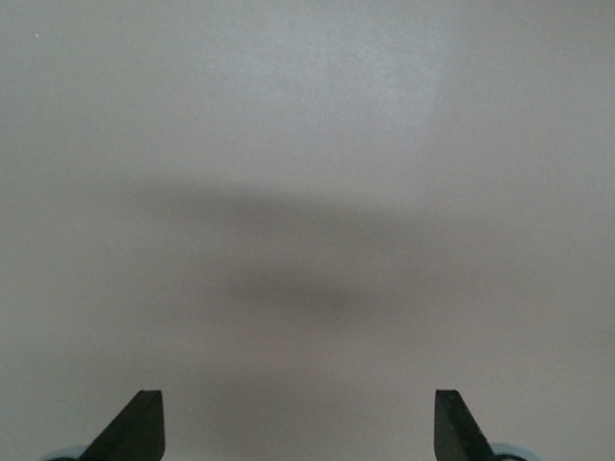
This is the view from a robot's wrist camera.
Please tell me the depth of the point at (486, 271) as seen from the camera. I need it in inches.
roughly 18.8 in

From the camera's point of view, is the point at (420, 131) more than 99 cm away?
no

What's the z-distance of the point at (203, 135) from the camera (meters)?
roughly 0.454 m

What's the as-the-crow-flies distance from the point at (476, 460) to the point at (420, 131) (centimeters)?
roughly 37.6 cm

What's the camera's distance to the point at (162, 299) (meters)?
roughly 0.492 m

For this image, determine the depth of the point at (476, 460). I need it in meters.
roughly 0.111 m

